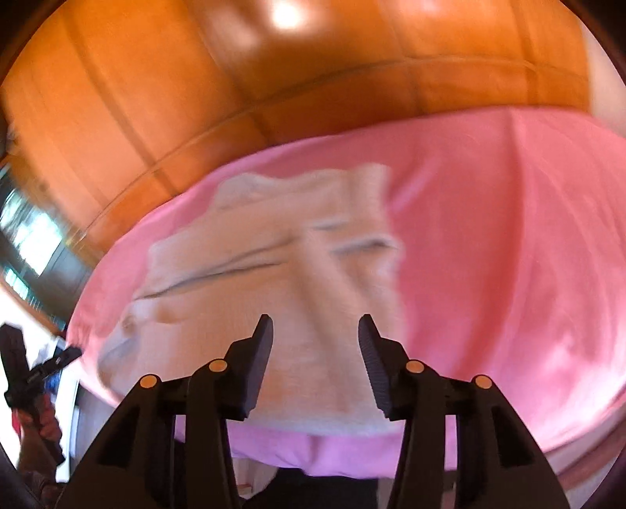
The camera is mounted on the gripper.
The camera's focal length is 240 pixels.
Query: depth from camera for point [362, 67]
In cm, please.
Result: 38
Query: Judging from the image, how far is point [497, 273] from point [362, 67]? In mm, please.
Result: 476
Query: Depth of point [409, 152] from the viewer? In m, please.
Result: 0.33
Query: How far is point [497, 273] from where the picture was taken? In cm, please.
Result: 16
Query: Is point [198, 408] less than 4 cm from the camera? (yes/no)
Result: No.
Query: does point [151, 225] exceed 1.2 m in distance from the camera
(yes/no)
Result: No.
